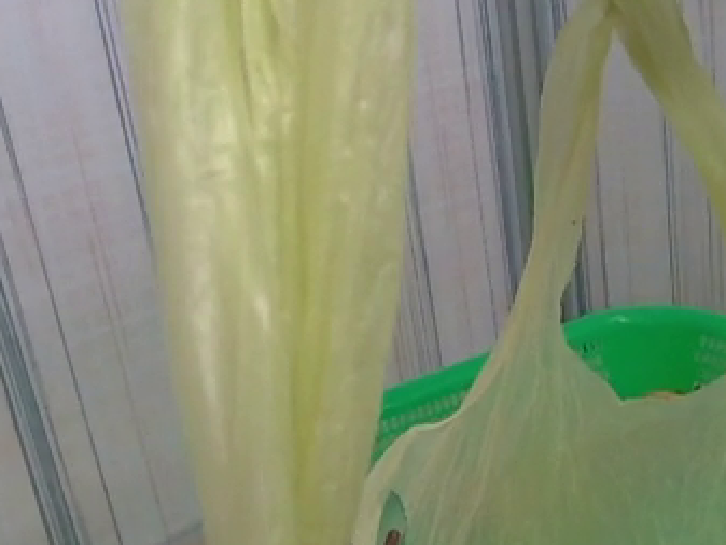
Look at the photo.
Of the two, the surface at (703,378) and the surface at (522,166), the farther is the surface at (522,166).
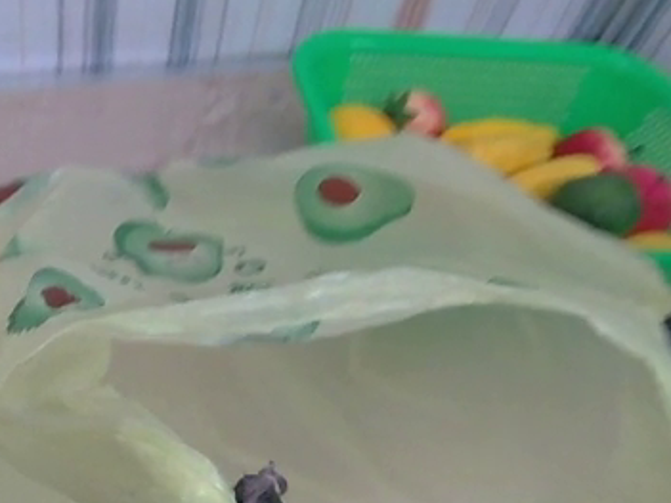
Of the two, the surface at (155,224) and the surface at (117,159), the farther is the surface at (117,159).
